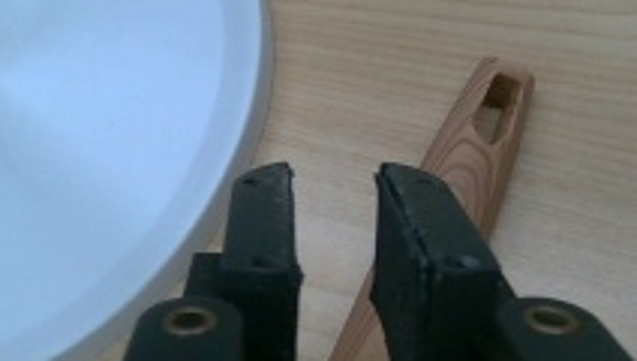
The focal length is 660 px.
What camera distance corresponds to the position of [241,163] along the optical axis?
0.190 m

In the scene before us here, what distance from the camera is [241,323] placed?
0.233ft

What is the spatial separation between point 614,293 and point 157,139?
0.428ft

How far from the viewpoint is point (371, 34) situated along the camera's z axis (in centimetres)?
20.6

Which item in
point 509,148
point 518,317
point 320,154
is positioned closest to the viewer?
point 518,317

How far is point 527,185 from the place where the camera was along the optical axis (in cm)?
17.6

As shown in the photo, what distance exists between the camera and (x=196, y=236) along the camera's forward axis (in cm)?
18.1

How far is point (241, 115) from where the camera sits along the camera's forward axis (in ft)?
0.622

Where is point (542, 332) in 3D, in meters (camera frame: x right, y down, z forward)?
(0.024, 0.016, 0.070)

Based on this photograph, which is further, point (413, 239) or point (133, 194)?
point (133, 194)

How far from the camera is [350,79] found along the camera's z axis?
0.657 ft

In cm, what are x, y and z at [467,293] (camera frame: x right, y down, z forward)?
(1.7, 1.3, 7.5)

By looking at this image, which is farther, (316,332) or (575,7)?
(575,7)

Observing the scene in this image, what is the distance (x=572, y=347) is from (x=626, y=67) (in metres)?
0.140

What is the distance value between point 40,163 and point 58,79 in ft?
0.099

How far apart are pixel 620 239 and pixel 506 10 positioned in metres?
0.076

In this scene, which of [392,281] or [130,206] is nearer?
[392,281]

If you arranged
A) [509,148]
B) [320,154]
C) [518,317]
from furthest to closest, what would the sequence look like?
[320,154], [509,148], [518,317]

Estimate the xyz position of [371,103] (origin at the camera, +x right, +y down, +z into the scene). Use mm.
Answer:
(15, -23, 196)

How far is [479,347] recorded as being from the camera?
0.076 m

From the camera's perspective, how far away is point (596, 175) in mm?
174

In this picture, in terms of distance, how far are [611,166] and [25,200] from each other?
0.547ft

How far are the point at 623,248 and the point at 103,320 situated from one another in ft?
0.445
